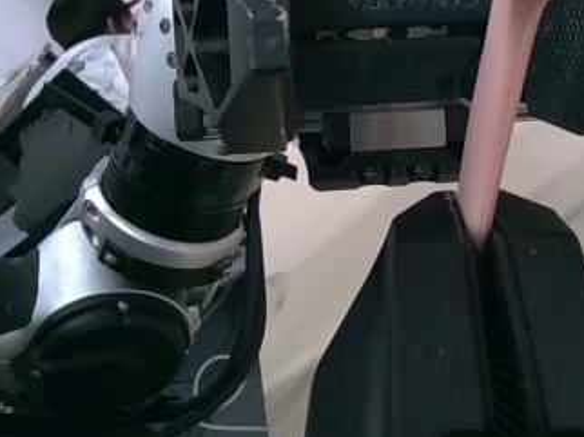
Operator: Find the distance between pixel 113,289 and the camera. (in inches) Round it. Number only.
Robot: 12
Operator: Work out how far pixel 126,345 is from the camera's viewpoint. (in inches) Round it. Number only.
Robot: 12
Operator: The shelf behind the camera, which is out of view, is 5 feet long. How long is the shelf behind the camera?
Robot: 5 feet
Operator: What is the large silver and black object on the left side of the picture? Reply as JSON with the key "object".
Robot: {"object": "robot arm"}
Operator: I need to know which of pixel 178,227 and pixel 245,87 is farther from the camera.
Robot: pixel 178,227
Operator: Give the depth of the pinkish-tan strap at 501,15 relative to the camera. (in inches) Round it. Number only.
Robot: 3
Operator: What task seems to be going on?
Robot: A gripper holding a pinkish strip
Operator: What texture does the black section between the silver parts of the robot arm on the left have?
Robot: Ribbed, with ring-like ridges
